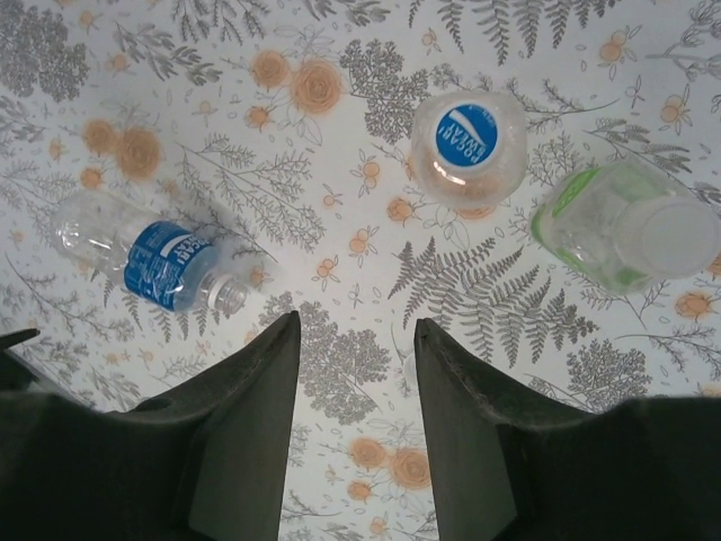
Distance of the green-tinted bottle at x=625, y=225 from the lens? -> Roughly 18 cm.
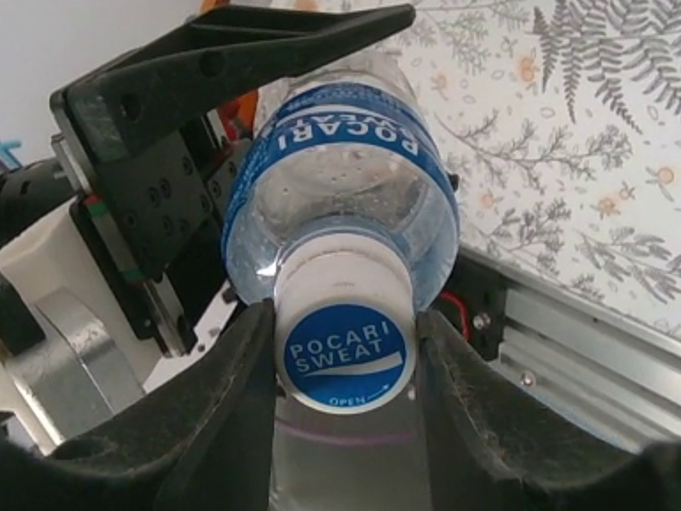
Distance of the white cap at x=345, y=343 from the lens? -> Roughly 14 cm.
